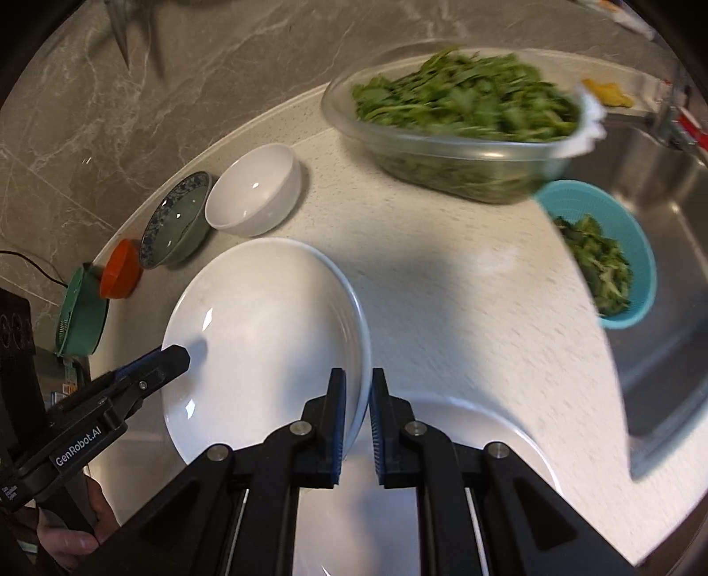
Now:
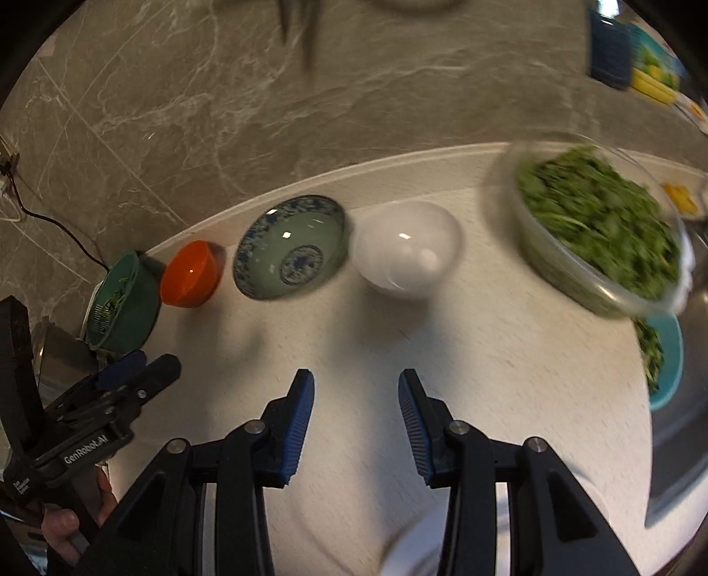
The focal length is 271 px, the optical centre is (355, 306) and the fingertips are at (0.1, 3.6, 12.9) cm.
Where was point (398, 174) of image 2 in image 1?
[258, 133]
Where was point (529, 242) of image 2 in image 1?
[370, 149]
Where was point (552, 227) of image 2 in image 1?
[383, 122]
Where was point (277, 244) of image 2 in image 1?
[172, 223]
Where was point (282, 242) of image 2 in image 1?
[176, 220]
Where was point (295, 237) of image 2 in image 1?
[185, 214]
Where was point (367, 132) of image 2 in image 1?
[222, 106]
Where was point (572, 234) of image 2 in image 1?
[403, 118]
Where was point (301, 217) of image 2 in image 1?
[188, 195]
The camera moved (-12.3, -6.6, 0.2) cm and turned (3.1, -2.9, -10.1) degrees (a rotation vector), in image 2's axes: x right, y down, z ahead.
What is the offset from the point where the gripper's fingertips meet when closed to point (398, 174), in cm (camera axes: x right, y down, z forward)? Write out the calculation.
Same point in image 1: (258, 133)
Lens distortion: too large to triangulate
Depth ≈ 30.4 cm
Right of the camera ≈ 5.2 cm
Down from the camera ≈ -16.2 cm
Offset = (right, down, depth) − fingertips = (5.2, -16.2, 30.4) − (0.1, 3.6, 12.9) = (5.1, -19.8, 17.5) cm
If I closed now, would that point be between the fingertips? no
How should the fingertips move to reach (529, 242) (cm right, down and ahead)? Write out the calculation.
Same point in image 1: (370, 149)
Lens distortion: too large to triangulate
Depth ≈ 21.6 cm
Right of the camera ≈ 16.7 cm
Down from the camera ≈ -6.1 cm
Offset = (right, down, depth) − fingertips = (16.7, -6.1, 21.6) − (0.1, 3.6, 12.9) = (16.6, -9.7, 8.7) cm
If I closed now, would that point be between the fingertips? no
